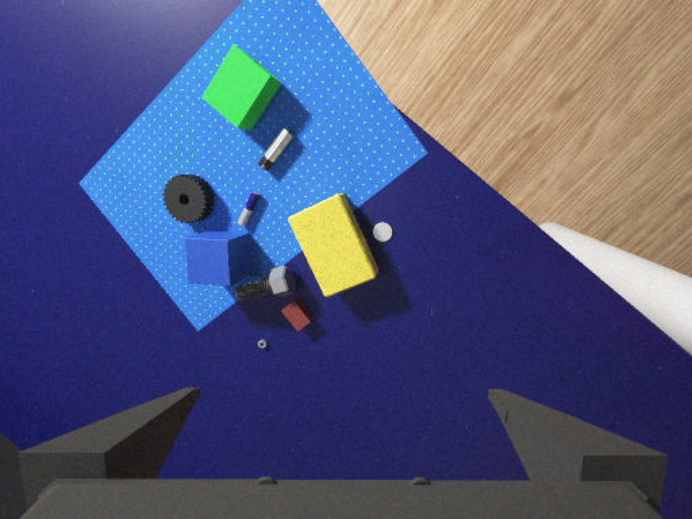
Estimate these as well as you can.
Please tell me the depth of the bolt at pixel (x=276, y=283) as seen from the camera. Use inches. Reply in plain English. Along the camera's viewing axis, the bolt at pixel (x=276, y=283) is 17.1 inches out.
I need to know if the block at pixel (x=298, y=314) is closer than 9.7 inches to the camera. Answer yes or no. No
Looking at this photo, what's the depth of the sponge at pixel (x=334, y=245) in inches? Reply in plain English. The camera sees the sponge at pixel (x=334, y=245) at a depth of 16.0 inches.
Next, the distance between the battery at pixel (x=276, y=149) and the bolt at pixel (x=276, y=283). Use inches. Reply in plain English. The estimated distance from the bolt at pixel (x=276, y=283) to the battery at pixel (x=276, y=149) is 5.9 inches.
Which of the battery at pixel (x=276, y=149) or the surface at (x=457, y=103) is the shorter distance from the camera? Reply in plain English. Comparing the battery at pixel (x=276, y=149) with the surface at (x=457, y=103), the nearer to the camera is the battery at pixel (x=276, y=149).
The surface at (x=422, y=210) or the surface at (x=92, y=403): which one is farther away from the camera? Reply in plain English. Comparing how far the surface at (x=422, y=210) and the surface at (x=92, y=403) are from the camera, the farther is the surface at (x=92, y=403).
How far away does the coin at pixel (x=383, y=231) sit from the point where this was shot in inches? Reply in plain English. In this image, the depth of the coin at pixel (x=383, y=231) is roughly 16.8 inches.
Camera-to-surface at (x=360, y=68) range in inches? Reply in plain English. The surface at (x=360, y=68) lies at roughly 15.5 inches from the camera.
